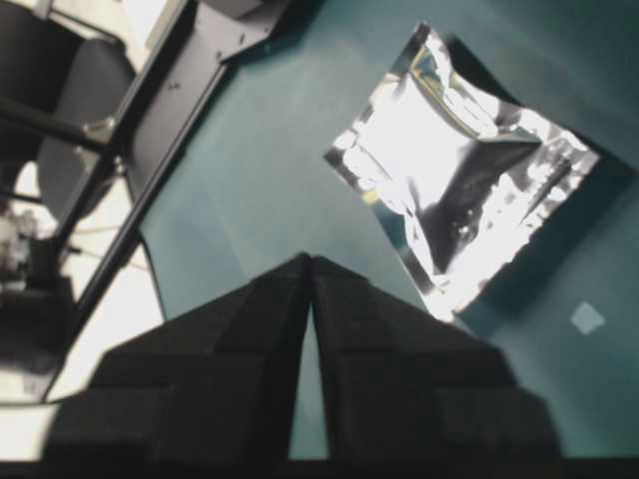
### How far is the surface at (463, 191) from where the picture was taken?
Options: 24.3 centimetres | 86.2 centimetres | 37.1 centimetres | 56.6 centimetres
37.1 centimetres

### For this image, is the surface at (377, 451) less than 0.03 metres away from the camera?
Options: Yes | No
No

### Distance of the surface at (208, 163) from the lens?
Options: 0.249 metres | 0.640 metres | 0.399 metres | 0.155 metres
0.640 metres

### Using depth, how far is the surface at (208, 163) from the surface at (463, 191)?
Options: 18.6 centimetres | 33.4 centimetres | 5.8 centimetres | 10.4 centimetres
33.4 centimetres

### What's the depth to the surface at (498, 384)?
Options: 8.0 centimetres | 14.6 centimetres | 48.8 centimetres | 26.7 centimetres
8.0 centimetres

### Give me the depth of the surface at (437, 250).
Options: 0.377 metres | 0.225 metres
0.377 metres

